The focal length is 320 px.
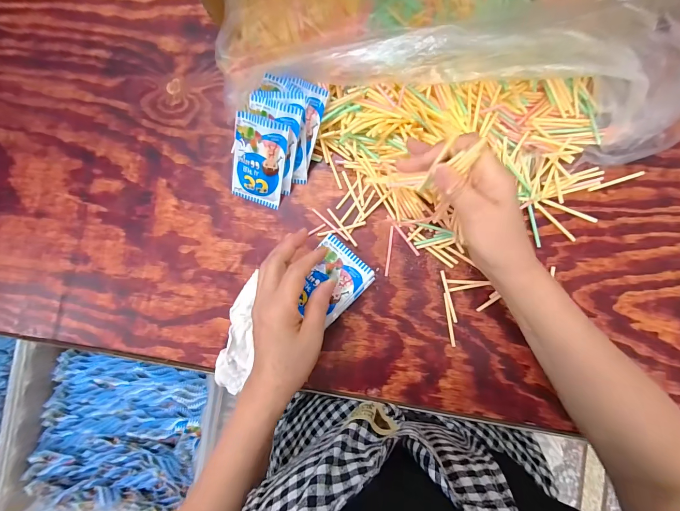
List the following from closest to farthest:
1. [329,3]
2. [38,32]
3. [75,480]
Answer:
[329,3] < [38,32] < [75,480]

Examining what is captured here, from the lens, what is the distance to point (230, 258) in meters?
0.42

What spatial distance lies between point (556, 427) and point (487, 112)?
0.36m

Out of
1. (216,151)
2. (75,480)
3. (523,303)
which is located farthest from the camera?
(75,480)

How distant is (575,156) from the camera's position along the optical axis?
1.182 ft

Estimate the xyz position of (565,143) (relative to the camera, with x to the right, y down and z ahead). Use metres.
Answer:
(0.247, -0.123, 0.351)

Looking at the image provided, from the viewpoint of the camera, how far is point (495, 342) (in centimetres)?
36.9

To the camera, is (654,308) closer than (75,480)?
Yes

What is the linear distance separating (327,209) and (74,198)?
355mm

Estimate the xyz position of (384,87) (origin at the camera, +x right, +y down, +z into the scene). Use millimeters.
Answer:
(49, -184, 352)

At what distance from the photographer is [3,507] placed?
51.3cm

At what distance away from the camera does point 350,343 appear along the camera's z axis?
1.289 ft

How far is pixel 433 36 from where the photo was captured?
0.944 feet

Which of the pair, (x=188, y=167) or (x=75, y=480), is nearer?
(x=188, y=167)

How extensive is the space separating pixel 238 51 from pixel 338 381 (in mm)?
420

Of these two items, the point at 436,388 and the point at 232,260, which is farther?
the point at 232,260

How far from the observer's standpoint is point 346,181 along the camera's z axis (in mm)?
398

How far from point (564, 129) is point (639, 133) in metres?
0.07

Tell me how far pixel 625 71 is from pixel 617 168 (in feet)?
0.37

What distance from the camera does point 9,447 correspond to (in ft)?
1.69

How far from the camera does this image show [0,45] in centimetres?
47.8

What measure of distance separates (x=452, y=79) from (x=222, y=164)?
0.966ft

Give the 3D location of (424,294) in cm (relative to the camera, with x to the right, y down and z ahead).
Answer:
(10.1, 4.6, 38.3)
